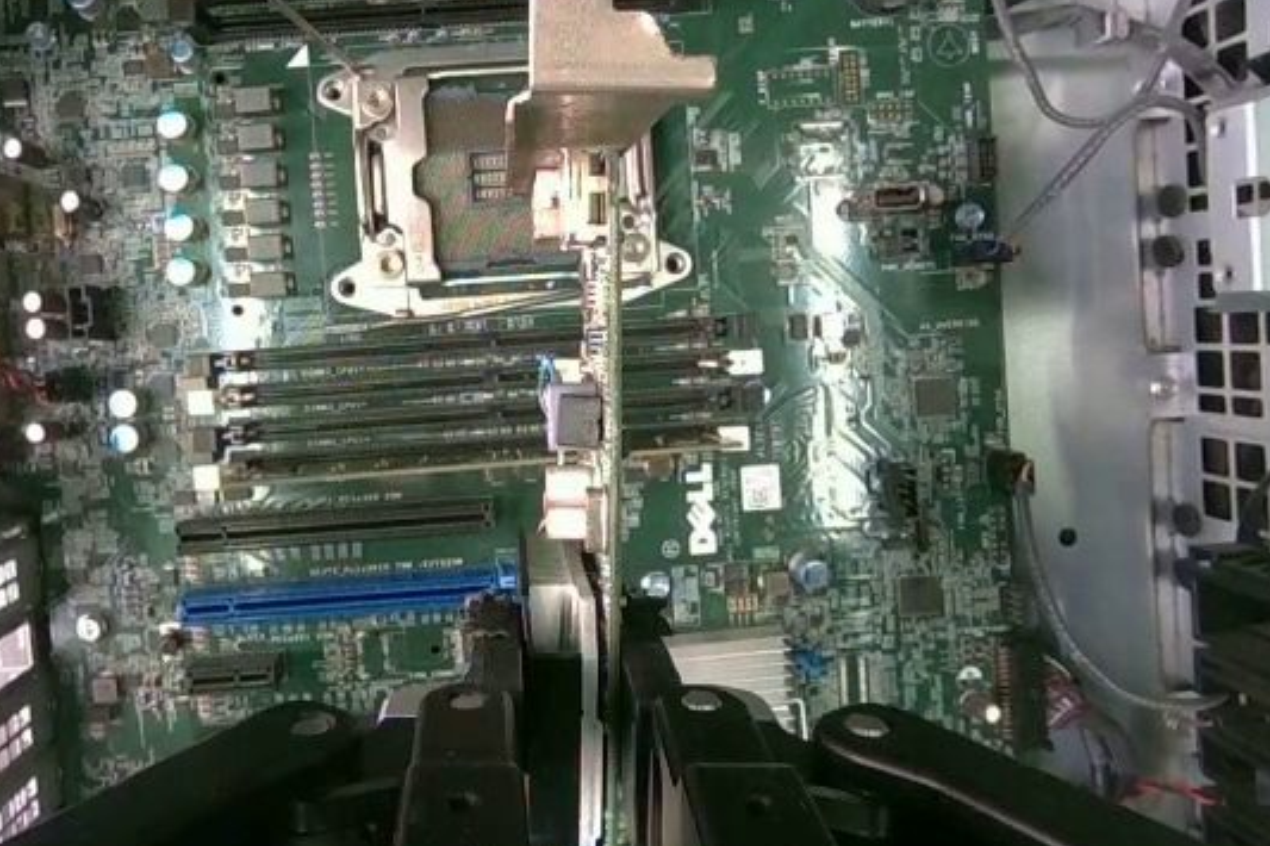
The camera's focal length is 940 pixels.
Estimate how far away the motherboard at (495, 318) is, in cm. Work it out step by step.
Real size: about 28.8 cm
Edges: (3, 345), (1000, 291)
Size in pixels = sqrt((1000 - 3)^2 + (345 - 291)^2) = 998 px
Distance from the camera = focal length * real size / size in pixels = 940 * 28.8 / 998 = 27.1 cm
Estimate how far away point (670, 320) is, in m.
0.269
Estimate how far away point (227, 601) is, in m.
0.268
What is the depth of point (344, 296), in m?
0.268
